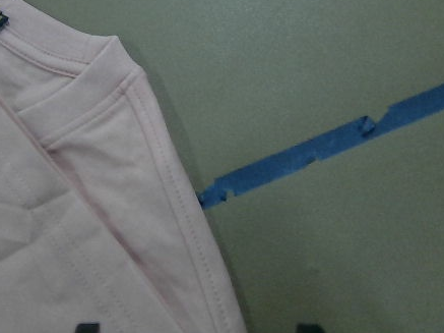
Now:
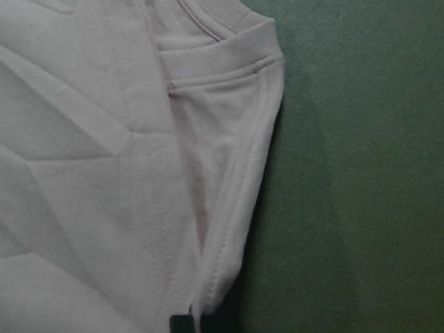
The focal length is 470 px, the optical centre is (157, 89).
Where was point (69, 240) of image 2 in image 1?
out of view
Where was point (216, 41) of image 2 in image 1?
moved
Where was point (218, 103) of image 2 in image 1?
moved
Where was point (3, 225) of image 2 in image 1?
out of view
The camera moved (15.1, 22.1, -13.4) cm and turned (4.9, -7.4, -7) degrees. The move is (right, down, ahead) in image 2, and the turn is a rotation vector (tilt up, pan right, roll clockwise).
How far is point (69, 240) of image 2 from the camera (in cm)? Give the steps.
In image 1: out of view, so can't triangulate
Depth: about 20.2 cm
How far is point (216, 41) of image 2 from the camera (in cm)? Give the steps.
In image 1: it moved, so can't triangulate
Depth: about 22.5 cm
